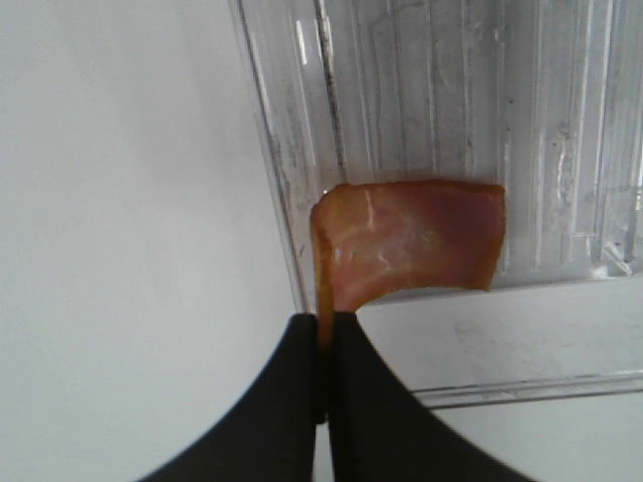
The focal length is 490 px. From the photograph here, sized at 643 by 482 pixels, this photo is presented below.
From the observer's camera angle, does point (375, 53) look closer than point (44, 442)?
Yes

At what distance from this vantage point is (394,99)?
0.540 ft

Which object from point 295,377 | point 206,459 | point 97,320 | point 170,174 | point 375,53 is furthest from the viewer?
point 97,320

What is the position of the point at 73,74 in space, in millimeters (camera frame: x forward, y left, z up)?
(165, 81, 48)

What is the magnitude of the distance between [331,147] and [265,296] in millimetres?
68

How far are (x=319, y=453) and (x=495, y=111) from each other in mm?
172

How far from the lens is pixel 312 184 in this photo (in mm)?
178

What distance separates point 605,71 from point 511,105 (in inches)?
1.15

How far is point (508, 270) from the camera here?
189 mm

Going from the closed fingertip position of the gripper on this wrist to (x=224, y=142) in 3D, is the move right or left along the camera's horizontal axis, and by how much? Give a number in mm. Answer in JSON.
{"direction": "left", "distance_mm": 33}

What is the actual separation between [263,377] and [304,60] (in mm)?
107

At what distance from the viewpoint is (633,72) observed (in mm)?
158

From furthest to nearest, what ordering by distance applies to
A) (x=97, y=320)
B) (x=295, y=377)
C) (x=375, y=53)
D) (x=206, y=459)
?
1. (x=97, y=320)
2. (x=375, y=53)
3. (x=295, y=377)
4. (x=206, y=459)

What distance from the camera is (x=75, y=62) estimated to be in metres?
0.164

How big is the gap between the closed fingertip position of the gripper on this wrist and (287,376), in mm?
34

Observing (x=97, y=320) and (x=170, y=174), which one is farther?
(x=97, y=320)

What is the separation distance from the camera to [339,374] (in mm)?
90

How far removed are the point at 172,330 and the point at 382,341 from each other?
0.088 meters

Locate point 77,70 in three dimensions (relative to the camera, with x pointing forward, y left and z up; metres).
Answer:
(0.165, 0.080, 0.049)

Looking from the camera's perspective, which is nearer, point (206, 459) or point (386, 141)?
point (206, 459)

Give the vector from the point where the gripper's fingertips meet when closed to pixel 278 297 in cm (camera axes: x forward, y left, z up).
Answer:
(7.9, 1.6, 0.0)

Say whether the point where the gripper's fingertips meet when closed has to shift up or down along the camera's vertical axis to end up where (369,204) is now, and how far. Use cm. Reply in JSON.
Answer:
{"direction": "up", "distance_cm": 3.7}

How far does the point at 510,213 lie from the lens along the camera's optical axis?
179 millimetres

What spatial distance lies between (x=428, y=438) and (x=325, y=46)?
124 mm

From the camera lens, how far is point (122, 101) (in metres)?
0.168

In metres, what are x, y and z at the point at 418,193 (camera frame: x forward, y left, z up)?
(0.173, -0.034, 0.009)

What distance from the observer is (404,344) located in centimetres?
20.7
